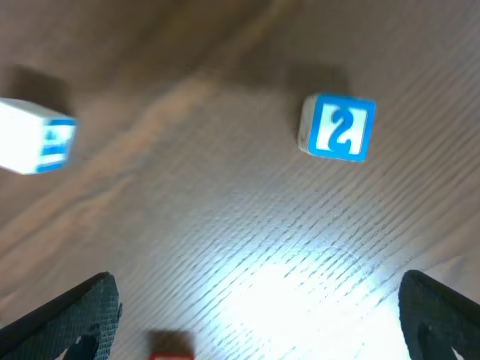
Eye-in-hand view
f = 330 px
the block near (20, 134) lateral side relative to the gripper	left
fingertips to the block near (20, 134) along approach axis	76 millimeters
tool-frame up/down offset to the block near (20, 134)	up 27 millimeters
